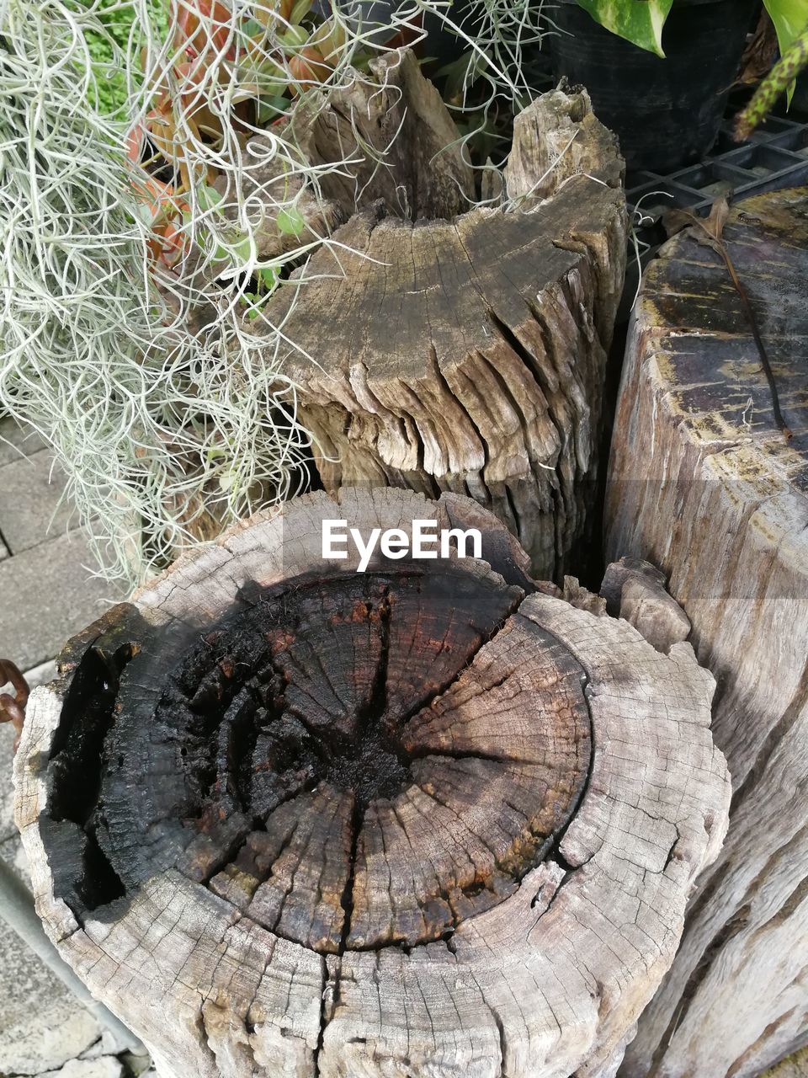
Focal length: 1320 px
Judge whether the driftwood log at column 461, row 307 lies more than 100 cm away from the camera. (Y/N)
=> N.
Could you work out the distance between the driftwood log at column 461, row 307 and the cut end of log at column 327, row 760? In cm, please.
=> 23.2
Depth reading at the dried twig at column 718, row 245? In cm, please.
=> 71.5
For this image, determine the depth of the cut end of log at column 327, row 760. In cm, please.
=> 58.8
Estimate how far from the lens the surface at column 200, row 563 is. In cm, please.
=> 65.2
